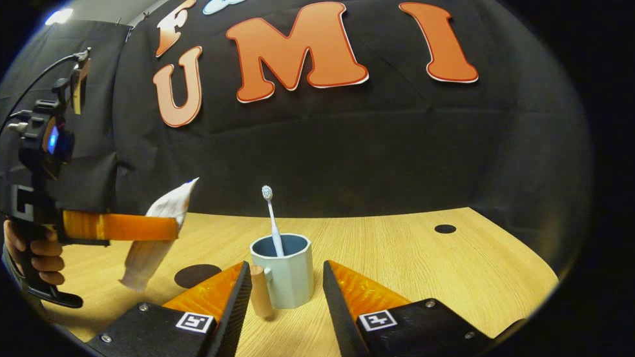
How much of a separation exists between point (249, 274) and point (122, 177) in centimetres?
94.5

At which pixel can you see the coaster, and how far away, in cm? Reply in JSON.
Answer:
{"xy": [196, 274], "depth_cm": 30.2}

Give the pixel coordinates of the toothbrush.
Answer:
[270, 219]

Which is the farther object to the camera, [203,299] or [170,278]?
[170,278]

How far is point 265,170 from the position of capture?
0.60 meters

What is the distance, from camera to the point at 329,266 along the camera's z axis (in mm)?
139

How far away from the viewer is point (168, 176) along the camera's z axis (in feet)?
2.31

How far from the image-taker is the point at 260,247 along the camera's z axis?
0.26m

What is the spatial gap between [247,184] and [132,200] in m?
0.60

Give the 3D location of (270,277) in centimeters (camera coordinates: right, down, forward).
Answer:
(-5.0, 13.1, 21.2)

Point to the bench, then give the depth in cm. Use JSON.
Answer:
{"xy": [417, 261], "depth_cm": 31.7}

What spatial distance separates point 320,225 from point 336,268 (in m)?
0.43

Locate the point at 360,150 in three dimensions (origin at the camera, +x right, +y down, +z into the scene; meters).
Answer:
(0.111, -0.080, 0.522)

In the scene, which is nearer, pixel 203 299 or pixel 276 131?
pixel 203 299

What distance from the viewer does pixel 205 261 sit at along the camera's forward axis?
0.36 metres

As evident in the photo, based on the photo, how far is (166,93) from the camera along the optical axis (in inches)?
22.23

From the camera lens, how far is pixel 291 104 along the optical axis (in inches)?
20.13

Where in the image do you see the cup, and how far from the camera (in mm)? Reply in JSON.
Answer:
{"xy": [284, 270], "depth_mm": 215}

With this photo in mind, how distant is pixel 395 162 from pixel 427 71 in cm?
28.4

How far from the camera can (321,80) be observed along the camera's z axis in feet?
1.53
